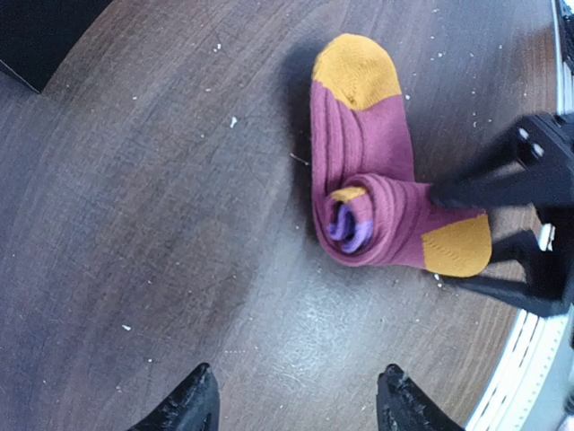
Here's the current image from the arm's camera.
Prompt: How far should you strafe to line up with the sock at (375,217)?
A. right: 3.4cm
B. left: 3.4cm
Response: A

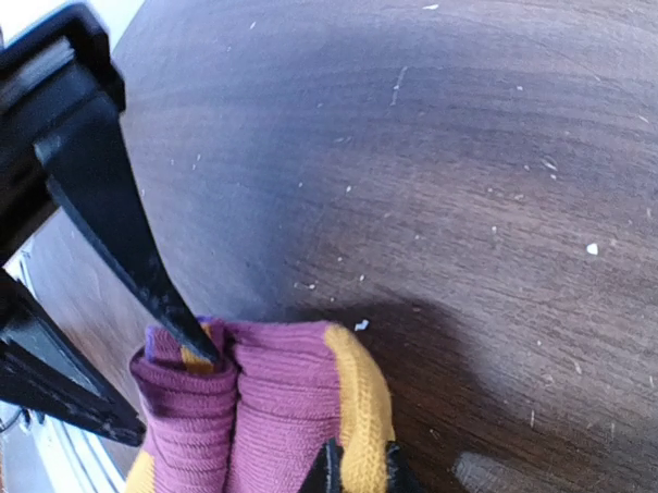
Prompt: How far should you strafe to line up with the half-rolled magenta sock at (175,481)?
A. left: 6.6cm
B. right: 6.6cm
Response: A

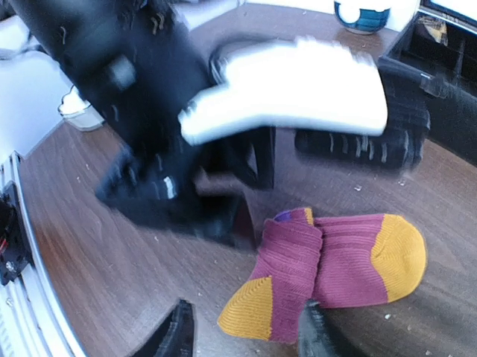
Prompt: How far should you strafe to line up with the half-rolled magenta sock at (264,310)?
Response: Right: 1.2cm

